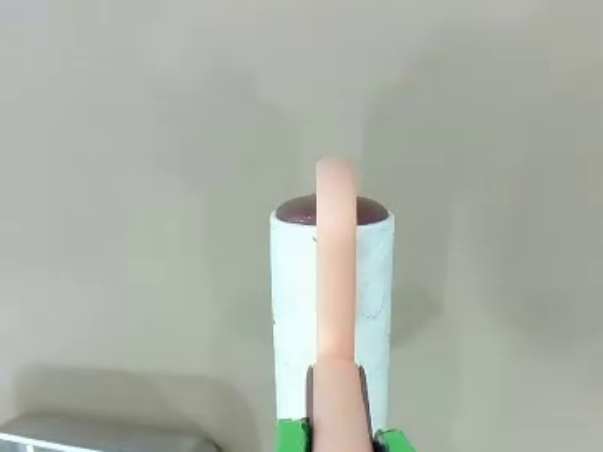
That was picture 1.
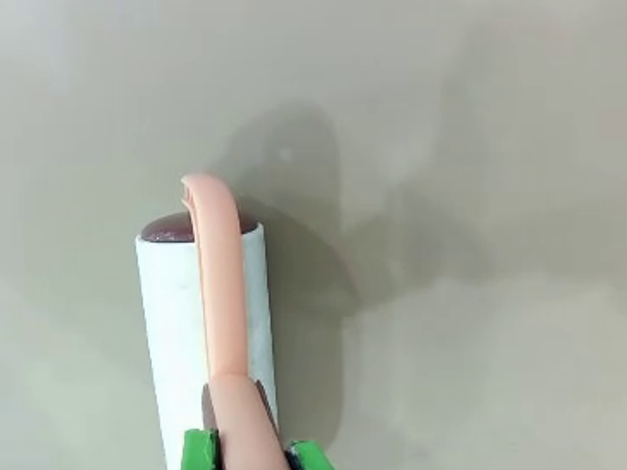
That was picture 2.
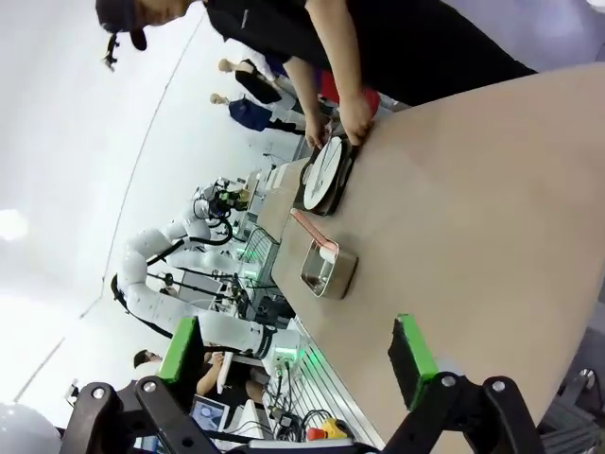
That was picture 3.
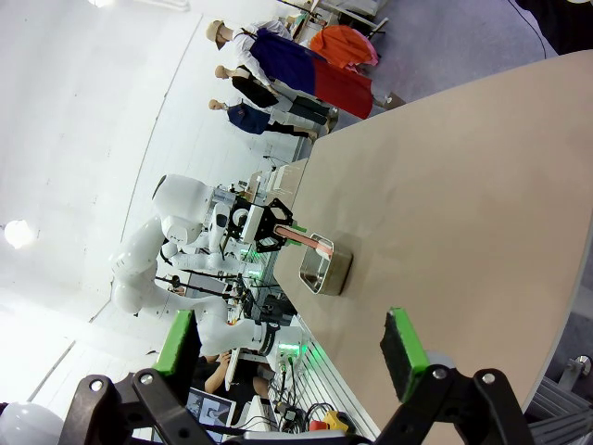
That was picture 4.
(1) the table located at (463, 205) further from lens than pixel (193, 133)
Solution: Nope
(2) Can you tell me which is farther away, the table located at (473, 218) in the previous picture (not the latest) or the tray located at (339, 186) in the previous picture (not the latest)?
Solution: tray
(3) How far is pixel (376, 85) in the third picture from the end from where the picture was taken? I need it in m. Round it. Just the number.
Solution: 0.20
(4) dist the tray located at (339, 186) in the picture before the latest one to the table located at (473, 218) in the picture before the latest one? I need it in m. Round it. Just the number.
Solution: 0.54
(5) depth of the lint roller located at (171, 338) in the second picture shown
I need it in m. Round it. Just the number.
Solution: 0.19
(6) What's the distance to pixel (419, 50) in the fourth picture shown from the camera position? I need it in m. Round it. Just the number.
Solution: 2.60
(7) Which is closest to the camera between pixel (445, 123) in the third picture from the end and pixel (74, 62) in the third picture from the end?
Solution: pixel (445, 123) in the third picture from the end
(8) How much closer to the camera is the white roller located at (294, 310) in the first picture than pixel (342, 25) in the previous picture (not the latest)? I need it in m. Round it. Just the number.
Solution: 0.46
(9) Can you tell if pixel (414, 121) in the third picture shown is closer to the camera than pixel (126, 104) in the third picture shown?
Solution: Yep
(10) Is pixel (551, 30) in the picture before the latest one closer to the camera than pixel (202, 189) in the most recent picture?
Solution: Nope
